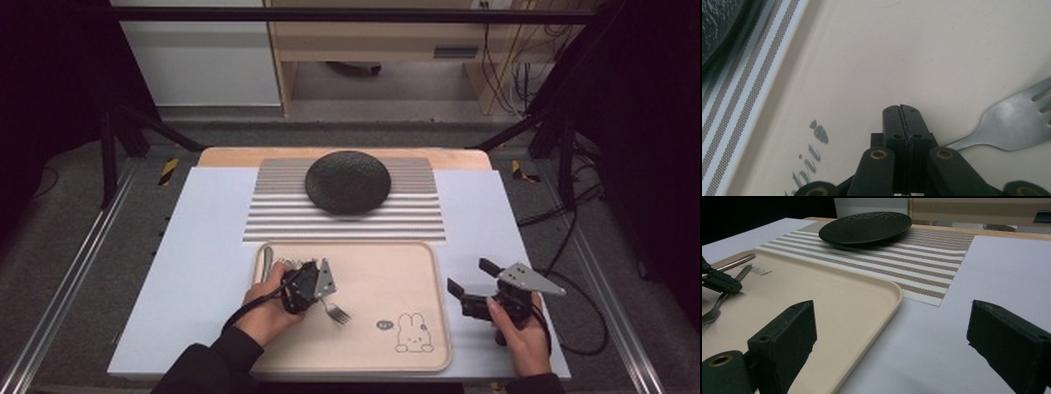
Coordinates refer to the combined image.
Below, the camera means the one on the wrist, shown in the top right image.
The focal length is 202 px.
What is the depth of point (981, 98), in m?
0.101
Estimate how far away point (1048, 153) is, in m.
0.086
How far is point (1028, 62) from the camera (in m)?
0.097
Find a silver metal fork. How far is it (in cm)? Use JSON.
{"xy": [1025, 116], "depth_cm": 9.2}
